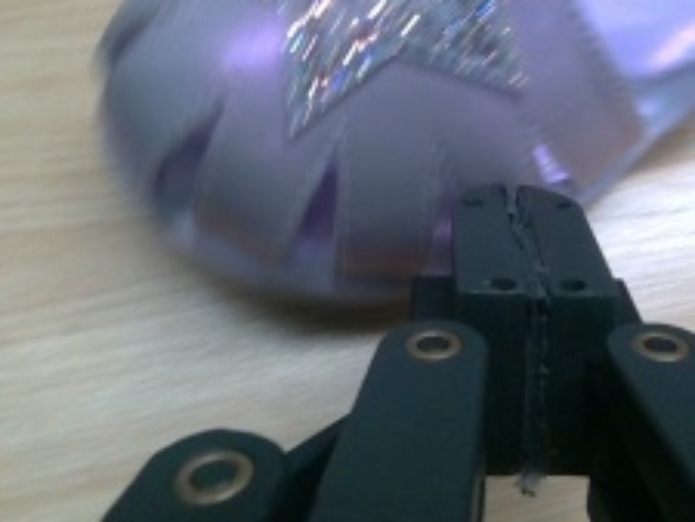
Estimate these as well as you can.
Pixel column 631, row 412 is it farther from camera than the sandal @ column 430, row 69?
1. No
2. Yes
1
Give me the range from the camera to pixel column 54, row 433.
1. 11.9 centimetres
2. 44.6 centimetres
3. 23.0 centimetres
1
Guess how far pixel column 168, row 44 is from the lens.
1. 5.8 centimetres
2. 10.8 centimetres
2
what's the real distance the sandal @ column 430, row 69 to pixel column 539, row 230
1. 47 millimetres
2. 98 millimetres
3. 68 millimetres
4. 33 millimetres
4
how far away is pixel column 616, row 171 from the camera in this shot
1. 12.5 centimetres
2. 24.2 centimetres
1
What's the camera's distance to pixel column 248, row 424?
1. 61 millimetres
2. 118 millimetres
2
